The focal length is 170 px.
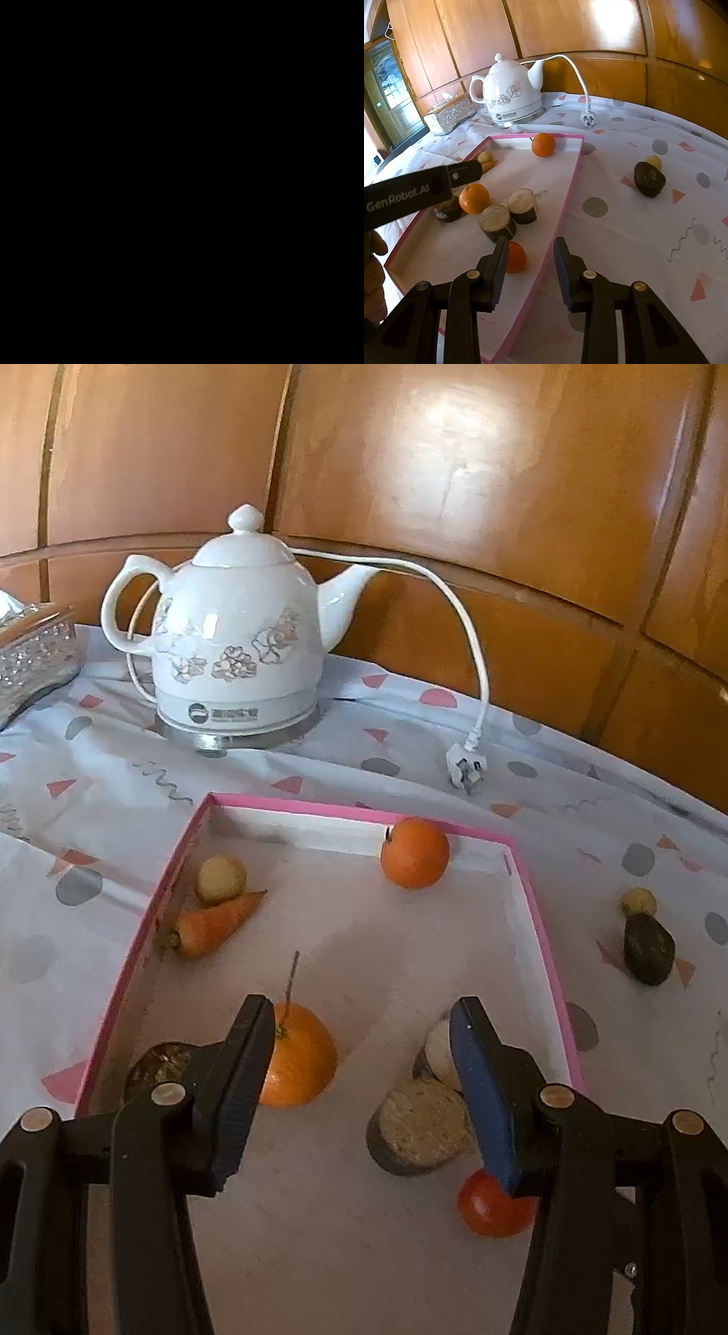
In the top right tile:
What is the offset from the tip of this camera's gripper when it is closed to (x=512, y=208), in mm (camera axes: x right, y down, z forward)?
(-25, -18, 53)

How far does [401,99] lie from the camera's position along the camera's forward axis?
2483mm

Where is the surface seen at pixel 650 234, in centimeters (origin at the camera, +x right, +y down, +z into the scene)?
(11.7, 5.5, 16.0)

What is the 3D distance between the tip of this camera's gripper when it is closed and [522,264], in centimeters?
3.4

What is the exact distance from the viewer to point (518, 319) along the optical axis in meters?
0.101

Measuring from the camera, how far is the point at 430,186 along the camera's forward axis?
6.9 cm

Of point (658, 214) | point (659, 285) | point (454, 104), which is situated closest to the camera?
point (659, 285)

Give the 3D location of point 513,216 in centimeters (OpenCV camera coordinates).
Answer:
(-3.4, 3.7, 18.0)

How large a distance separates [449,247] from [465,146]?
280 millimetres

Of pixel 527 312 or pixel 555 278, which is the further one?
pixel 555 278

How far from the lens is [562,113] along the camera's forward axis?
1.381 ft

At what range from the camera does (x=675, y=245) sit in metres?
0.144

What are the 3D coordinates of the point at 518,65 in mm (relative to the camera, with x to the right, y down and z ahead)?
(-61, -297, 359)

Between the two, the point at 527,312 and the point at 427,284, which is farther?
the point at 527,312

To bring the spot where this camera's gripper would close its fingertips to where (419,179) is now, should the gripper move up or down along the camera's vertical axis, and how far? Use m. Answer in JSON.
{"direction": "up", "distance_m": 0.048}

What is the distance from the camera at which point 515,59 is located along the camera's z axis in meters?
0.464

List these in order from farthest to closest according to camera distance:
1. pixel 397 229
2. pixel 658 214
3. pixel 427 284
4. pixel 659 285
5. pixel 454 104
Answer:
pixel 454 104
pixel 397 229
pixel 658 214
pixel 659 285
pixel 427 284

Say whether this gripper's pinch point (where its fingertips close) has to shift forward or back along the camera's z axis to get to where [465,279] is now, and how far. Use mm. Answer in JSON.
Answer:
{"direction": "back", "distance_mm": 60}

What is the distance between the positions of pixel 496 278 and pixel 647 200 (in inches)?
7.81

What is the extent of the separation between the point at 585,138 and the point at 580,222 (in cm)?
17.3

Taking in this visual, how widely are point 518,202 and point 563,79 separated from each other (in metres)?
0.420

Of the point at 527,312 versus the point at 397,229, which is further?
the point at 397,229

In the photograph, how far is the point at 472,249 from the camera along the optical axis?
0.568ft

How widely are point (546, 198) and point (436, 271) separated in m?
0.166

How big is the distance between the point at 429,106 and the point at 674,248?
1455 millimetres

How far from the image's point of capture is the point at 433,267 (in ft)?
0.515

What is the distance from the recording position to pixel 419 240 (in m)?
0.186
